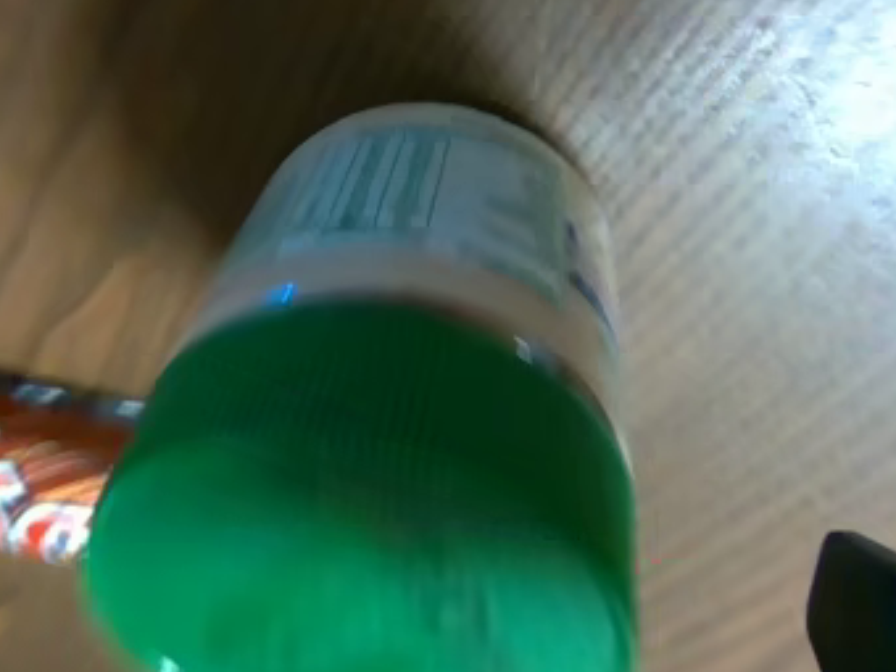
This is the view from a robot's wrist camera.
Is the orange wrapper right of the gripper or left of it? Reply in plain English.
The orange wrapper lies to the gripper's left.
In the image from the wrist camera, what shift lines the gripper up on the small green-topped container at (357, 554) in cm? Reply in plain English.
In the wrist camera view, aligning the jaws with the small green-topped container takes a move of 0.0 centimeters to the right and 0.9 centimeters up.
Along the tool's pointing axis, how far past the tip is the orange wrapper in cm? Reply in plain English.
Along the tool axis, the orange wrapper sits beyond the tool tip by 9.8 centimeters.
